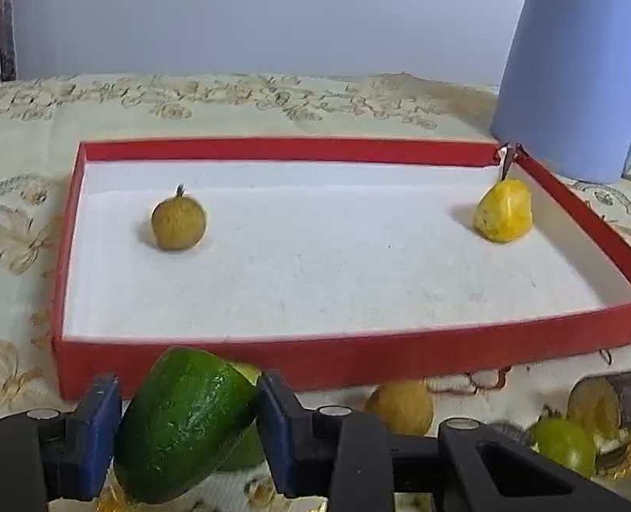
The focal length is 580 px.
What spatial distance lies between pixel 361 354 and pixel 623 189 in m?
0.42

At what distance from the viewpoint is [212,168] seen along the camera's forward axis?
37.3cm

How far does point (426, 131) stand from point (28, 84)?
39.7 centimetres

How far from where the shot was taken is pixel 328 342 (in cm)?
22.2

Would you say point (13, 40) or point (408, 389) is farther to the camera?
point (13, 40)

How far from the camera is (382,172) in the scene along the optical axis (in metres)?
0.41

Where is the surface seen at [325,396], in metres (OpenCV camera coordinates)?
(0.005, 0.059, 0.241)

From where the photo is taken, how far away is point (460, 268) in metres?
0.34

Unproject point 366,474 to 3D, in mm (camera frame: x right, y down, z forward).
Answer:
(9, 32, 83)

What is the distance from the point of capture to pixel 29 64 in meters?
1.18

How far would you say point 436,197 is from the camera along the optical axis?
16.25 inches

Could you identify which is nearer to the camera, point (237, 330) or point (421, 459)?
point (421, 459)

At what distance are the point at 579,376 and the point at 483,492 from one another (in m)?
0.24

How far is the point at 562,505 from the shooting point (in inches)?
2.87

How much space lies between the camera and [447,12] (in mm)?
1111

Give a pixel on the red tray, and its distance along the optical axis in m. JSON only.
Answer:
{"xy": [350, 352], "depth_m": 0.230}

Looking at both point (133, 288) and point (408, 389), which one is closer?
point (408, 389)

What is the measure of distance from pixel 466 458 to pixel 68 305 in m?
0.22
